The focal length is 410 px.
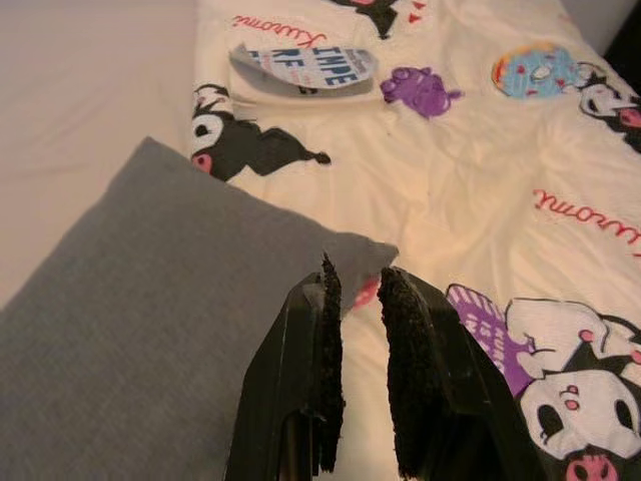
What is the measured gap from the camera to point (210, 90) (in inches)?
21.56

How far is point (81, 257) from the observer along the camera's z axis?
30.7 centimetres

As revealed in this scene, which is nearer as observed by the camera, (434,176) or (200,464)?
(200,464)

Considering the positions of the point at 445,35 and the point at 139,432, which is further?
the point at 445,35

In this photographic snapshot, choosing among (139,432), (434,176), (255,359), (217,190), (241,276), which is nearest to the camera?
(255,359)

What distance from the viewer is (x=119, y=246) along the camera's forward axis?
0.303 m

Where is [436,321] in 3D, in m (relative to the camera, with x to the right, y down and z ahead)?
(0.023, 0.017, 0.082)

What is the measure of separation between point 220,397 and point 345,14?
24.26 inches

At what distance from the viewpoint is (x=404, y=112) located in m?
0.522

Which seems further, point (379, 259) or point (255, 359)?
point (379, 259)

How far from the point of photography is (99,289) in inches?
10.93

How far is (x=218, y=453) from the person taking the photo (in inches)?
9.49

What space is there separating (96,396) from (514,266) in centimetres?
36.5

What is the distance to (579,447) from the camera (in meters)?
0.309

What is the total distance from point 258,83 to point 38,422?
0.446 m

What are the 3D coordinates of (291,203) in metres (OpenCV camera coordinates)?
(-0.030, -0.033, 0.430)

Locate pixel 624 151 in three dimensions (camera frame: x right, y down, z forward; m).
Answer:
(0.375, -0.103, 0.499)

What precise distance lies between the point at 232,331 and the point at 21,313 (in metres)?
0.158

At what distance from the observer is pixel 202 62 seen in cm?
59.6

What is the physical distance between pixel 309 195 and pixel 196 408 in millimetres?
253

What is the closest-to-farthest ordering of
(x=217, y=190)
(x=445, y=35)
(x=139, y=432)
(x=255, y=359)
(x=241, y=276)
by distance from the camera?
1. (x=255, y=359)
2. (x=139, y=432)
3. (x=241, y=276)
4. (x=217, y=190)
5. (x=445, y=35)

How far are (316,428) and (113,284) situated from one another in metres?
0.250

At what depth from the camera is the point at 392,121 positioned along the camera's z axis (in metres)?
0.511
